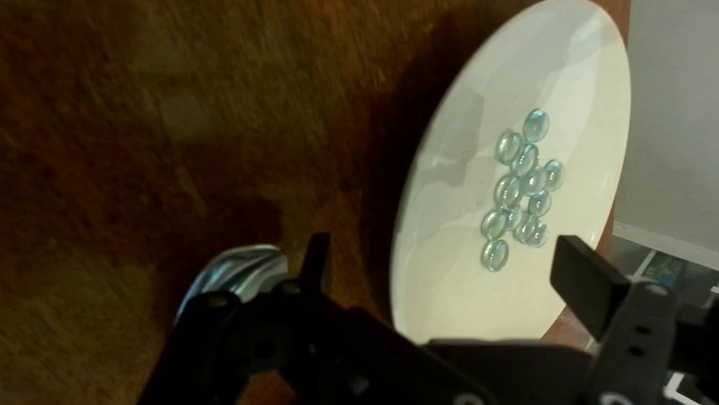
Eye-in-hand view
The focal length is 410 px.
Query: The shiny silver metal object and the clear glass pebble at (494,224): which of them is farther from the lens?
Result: clear glass pebble
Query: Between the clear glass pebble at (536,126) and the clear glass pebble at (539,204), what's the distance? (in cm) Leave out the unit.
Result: 5.4
